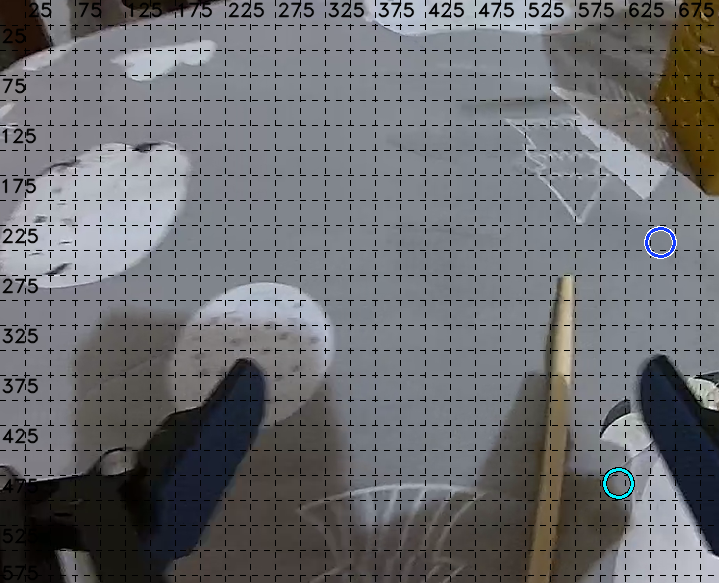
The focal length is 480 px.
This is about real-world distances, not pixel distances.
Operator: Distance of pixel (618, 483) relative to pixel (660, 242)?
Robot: Approximately 0.096 metres
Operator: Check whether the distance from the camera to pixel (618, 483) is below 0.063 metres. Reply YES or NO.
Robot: NO
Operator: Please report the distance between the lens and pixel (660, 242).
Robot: Approximately 0.161 metres
